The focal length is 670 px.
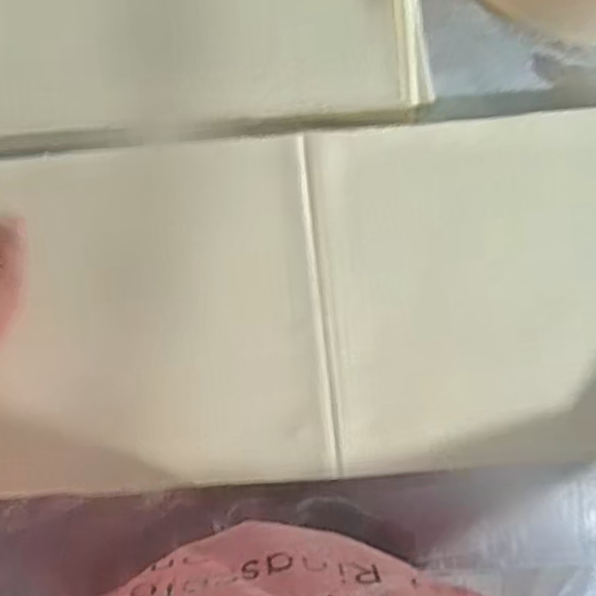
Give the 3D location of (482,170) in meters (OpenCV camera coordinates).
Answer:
(0.136, -0.096, 0.545)

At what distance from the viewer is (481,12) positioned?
0.597 metres

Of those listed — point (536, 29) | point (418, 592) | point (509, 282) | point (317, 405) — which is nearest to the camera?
point (418, 592)

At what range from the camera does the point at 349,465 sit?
494 millimetres

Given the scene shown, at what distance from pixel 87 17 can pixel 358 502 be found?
1.442 feet

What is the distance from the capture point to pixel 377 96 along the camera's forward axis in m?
0.549

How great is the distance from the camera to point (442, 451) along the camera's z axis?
1.711 ft

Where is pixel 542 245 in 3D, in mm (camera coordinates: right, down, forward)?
(182, -39, 551)

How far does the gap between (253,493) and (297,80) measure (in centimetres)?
32.8

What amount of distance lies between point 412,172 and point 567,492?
0.889 ft

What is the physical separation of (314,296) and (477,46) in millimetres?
258

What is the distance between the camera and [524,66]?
602mm

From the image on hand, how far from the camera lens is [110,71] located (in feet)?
1.751

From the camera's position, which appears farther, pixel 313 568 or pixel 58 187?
pixel 58 187

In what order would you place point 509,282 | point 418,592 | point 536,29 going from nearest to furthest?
point 418,592 < point 509,282 < point 536,29

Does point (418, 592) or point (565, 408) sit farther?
point (565, 408)

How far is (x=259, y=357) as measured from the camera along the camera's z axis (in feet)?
1.656

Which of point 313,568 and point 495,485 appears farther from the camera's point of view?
point 495,485

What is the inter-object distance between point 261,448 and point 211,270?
0.460 feet

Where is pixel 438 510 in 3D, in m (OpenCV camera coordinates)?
(0.106, 0.165, 0.536)

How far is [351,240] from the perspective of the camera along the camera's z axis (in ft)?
1.683

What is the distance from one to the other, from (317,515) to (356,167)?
271 mm

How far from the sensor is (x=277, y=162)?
0.519 meters
